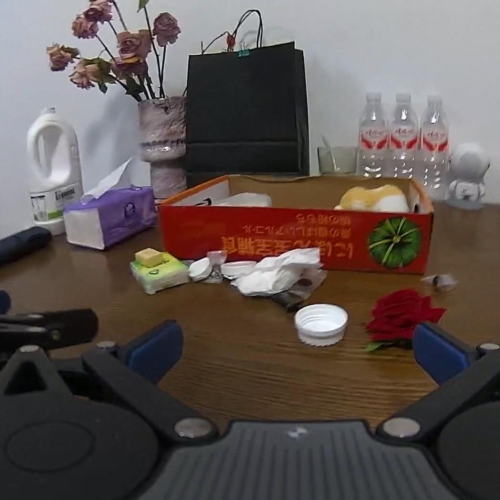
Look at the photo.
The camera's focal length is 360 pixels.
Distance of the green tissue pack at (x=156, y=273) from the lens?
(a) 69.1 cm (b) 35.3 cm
(b)
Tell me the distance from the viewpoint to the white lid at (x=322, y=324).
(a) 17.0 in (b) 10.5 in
(b)
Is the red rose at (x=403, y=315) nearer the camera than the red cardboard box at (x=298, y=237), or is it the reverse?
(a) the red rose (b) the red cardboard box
(a)
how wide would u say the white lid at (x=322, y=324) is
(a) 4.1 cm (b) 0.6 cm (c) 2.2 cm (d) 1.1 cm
(a)
